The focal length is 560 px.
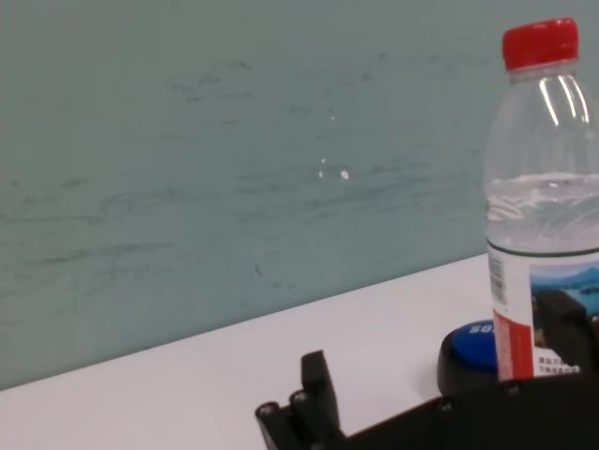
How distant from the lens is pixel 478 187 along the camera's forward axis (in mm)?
634

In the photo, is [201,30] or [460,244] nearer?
[201,30]

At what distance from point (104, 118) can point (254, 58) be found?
14.1 centimetres

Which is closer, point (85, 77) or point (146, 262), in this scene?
point (85, 77)

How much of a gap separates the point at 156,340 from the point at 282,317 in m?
0.12

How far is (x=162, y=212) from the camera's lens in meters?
0.51

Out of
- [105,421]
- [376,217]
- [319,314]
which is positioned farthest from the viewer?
[376,217]

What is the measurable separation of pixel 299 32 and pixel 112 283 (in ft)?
0.93

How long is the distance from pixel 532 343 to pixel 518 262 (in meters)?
0.04

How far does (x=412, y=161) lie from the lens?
1.949 feet

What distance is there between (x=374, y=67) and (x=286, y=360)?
29.5cm

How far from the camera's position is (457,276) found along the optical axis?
0.59m

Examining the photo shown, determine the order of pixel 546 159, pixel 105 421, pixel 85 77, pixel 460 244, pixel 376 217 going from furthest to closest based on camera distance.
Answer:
pixel 460 244, pixel 376 217, pixel 85 77, pixel 105 421, pixel 546 159

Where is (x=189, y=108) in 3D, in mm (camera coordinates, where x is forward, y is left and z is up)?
(497, 103, 112)

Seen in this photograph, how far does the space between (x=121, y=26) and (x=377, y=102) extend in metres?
0.25

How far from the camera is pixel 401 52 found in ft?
1.85

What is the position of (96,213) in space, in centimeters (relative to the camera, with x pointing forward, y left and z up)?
(48.6, 18.0, 1.9)

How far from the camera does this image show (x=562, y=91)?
25.1 cm

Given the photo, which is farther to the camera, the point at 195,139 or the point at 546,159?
the point at 195,139

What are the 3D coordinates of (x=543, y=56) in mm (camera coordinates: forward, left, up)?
(247, -103, 77)

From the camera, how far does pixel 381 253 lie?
60.3 cm

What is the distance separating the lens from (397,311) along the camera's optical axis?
1.728 ft

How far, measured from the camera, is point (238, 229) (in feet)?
1.76
